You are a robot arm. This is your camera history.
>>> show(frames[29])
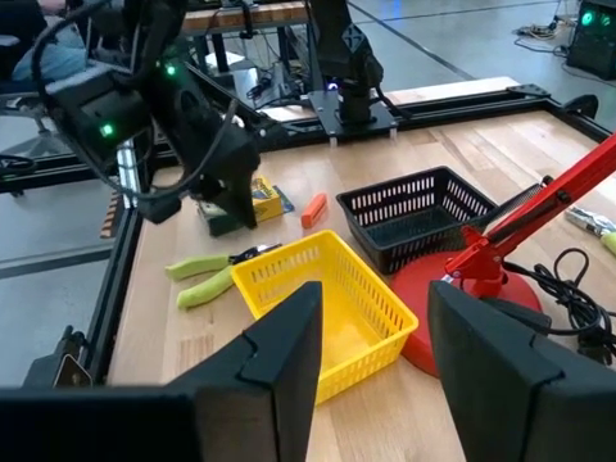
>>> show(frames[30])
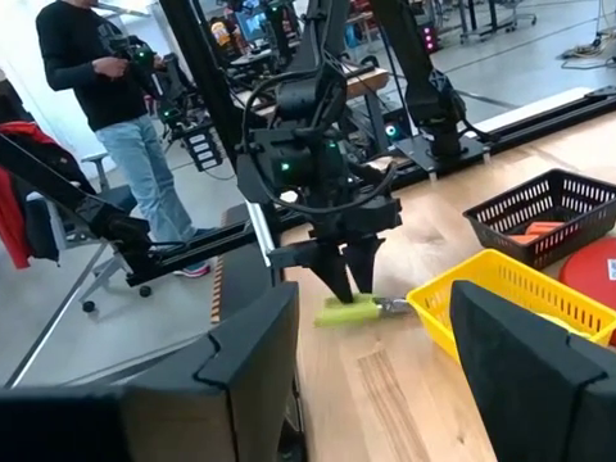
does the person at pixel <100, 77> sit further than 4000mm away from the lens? No
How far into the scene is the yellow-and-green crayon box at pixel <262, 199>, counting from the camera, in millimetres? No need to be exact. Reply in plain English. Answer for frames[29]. Somewhere near 548mm.
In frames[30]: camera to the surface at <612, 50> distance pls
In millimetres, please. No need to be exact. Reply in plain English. 3534mm from the camera.
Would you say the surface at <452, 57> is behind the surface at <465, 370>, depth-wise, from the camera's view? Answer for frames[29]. Yes
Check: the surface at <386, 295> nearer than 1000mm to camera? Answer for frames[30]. Yes
